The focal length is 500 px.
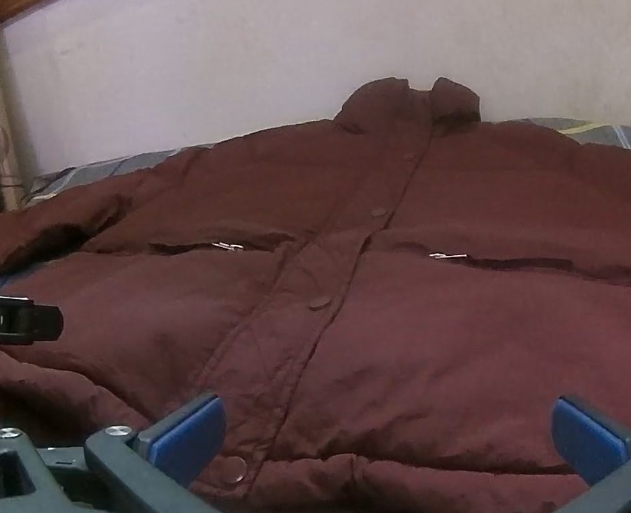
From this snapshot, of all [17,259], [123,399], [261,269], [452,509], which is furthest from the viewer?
[17,259]

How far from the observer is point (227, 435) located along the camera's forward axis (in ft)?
0.754

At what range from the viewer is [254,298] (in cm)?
32.9

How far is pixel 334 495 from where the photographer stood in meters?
0.193

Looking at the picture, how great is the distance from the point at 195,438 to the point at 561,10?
2.095 ft

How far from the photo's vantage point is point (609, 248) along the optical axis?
0.300 metres

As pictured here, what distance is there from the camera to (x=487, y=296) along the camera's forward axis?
0.284 m

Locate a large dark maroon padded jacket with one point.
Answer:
(429, 300)

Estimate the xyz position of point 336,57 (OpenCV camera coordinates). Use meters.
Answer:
(0.020, -0.266, 0.641)

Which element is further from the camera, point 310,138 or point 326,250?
point 310,138

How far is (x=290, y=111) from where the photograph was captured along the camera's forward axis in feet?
2.272

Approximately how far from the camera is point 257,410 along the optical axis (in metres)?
0.240

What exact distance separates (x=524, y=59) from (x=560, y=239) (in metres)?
0.359

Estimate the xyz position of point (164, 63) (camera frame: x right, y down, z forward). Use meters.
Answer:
(-0.239, -0.294, 0.711)

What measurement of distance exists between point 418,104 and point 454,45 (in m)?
0.116

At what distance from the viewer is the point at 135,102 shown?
75.2 cm

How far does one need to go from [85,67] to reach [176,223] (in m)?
0.484

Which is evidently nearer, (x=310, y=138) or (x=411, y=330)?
(x=411, y=330)
